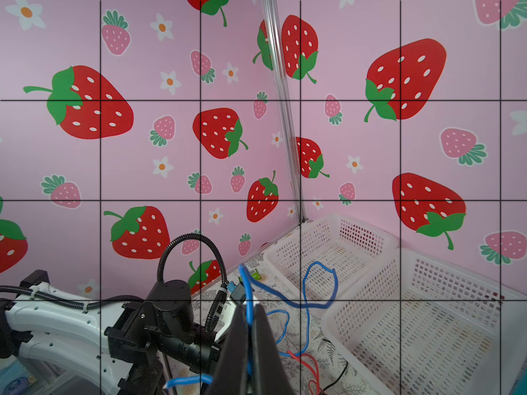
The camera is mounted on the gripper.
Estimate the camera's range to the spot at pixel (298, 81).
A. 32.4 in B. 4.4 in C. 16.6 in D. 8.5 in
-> A
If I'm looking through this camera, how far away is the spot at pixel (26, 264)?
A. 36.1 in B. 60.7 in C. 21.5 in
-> C
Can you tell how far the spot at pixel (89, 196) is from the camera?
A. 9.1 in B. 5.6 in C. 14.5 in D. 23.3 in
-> D
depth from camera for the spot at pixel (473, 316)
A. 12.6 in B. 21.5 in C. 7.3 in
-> B
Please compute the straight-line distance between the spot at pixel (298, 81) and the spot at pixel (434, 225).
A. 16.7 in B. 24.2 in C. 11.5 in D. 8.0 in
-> B
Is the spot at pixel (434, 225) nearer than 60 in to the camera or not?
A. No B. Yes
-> B
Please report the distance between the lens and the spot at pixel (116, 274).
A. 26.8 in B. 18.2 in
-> A
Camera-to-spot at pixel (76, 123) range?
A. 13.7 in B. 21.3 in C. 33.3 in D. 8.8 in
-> B
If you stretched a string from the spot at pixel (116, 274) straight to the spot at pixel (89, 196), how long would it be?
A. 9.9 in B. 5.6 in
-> A
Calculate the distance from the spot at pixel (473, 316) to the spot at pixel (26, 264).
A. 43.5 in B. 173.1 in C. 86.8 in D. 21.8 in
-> A
